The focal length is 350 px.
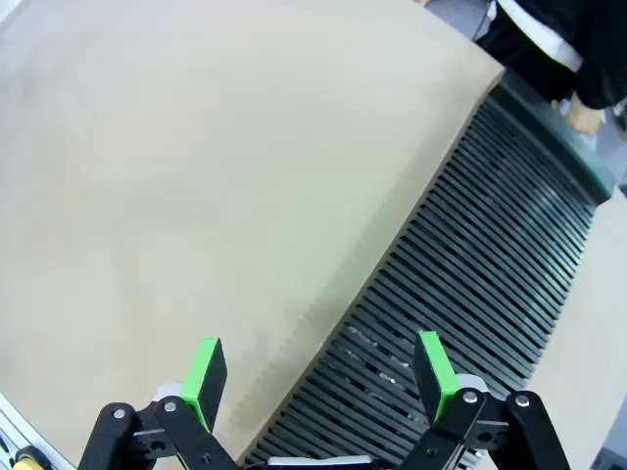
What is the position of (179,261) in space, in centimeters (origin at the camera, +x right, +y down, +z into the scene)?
(-10.3, 1.4, 25.8)

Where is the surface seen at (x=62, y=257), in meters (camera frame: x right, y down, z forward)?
(-0.211, 0.011, 0.245)

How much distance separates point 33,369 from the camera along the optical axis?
8.87 inches

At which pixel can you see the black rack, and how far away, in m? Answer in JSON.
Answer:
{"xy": [469, 265], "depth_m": 0.270}

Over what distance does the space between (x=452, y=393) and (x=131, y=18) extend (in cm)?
41.6

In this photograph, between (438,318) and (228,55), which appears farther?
(228,55)

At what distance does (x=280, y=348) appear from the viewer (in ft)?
0.843

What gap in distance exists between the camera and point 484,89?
0.325 meters

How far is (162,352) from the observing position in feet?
0.805

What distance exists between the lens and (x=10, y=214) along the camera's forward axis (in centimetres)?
24.1

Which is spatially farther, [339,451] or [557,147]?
[557,147]

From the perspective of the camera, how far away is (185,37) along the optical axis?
289 millimetres

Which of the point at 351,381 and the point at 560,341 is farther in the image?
the point at 560,341

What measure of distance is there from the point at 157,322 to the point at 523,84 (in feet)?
1.292

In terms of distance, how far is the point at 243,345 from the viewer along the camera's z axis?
25.4 centimetres

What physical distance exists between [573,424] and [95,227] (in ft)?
1.652

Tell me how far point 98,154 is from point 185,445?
27.3cm

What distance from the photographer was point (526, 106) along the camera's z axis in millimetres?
279
